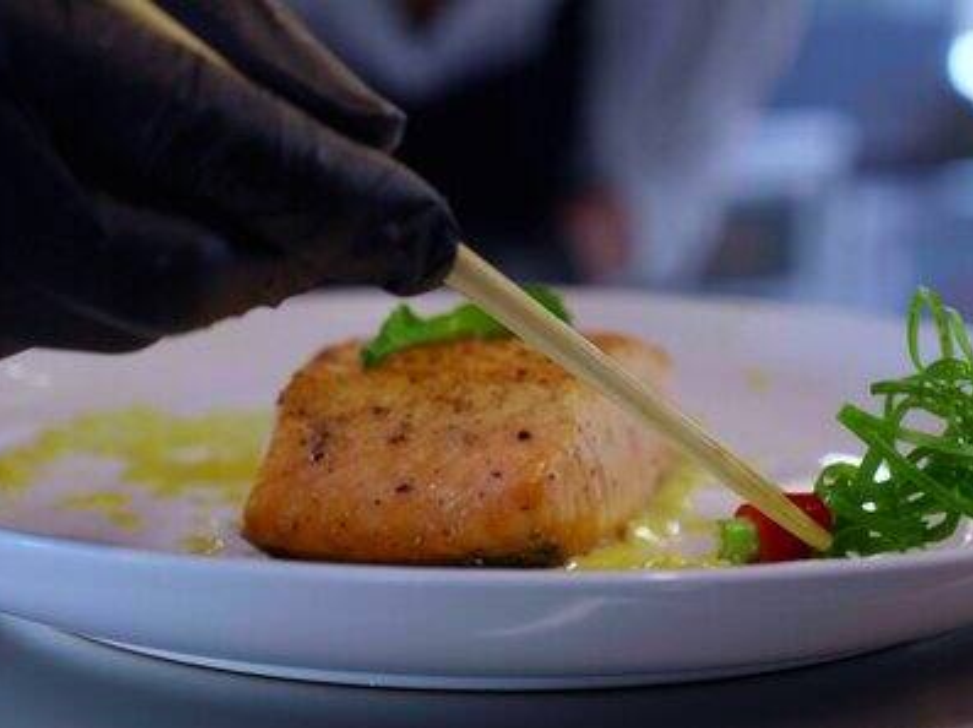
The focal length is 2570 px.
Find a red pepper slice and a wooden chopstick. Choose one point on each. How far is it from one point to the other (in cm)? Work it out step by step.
Red pepper slice: at (780, 535), depth ≈ 51.7 cm
Wooden chopstick: at (623, 388), depth ≈ 48.1 cm
Gap in the image plane ≈ 4.4 cm
Depth gap = 51.7 - 48.1 = 3.6 cm
Straight-line distance = sqrt(gap in the image plane^2 + depth gap^2) = sqrt(4.4^2 + 3.6^2) = 5.7 cm
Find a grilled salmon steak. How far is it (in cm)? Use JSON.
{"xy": [452, 457], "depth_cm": 54.5}
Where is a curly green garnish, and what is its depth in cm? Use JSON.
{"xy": [935, 457], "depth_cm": 51.9}
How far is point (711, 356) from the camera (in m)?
0.703
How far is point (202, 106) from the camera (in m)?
0.418
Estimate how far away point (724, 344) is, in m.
0.707
